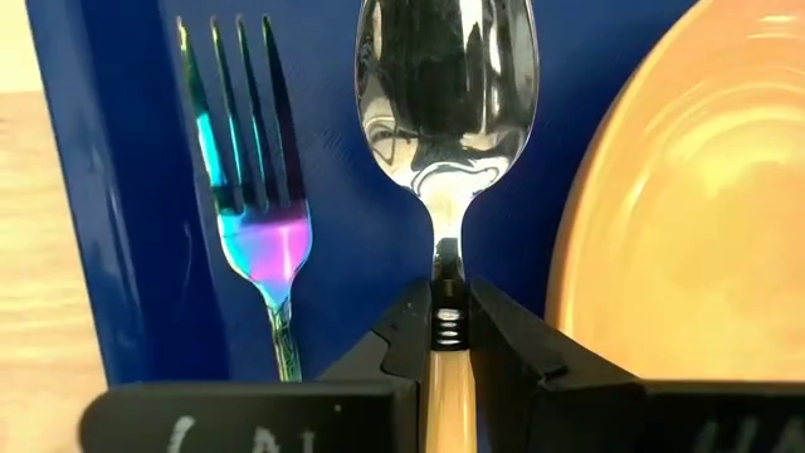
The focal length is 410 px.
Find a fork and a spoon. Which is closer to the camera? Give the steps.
Fork: at (247, 140), depth ≈ 11.4 cm
Spoon: at (445, 50), depth ≈ 8.9 cm
Depths: 8.9 < 11.4
Closer: spoon
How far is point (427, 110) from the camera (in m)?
0.094
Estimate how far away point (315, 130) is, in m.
0.119
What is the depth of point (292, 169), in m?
0.116
